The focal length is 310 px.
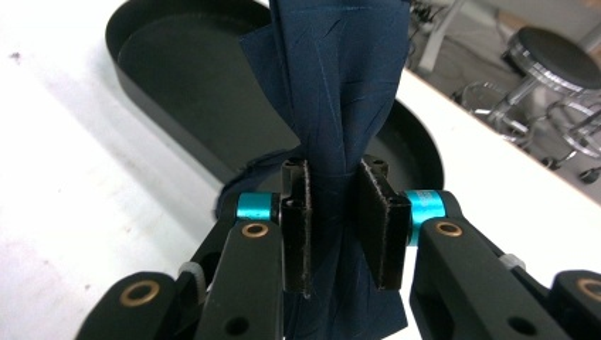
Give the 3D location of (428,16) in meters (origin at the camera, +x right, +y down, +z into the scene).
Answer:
(0.741, -0.884, 1.763)

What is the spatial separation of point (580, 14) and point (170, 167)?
6.122 feet

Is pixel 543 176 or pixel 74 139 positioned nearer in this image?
pixel 74 139

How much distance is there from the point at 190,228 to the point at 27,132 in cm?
12.8

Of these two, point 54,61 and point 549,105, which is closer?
point 54,61

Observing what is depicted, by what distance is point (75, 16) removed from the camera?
0.270 metres

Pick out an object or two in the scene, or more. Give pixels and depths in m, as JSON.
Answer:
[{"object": "bunched dark navy cloth", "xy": [332, 106], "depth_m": 0.083}]

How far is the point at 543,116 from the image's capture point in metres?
1.354

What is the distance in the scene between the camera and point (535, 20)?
4.696ft

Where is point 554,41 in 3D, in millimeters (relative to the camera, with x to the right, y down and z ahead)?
(863, -434, 1037)

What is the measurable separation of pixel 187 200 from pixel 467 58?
189.8cm

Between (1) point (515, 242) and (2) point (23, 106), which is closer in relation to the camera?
(2) point (23, 106)

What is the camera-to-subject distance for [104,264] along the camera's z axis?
0.173m

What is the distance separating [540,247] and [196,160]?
0.289 meters

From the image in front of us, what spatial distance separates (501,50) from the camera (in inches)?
72.80

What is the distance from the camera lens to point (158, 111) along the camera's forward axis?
210 mm

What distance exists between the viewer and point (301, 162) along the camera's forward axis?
92mm

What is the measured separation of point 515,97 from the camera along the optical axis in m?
1.188
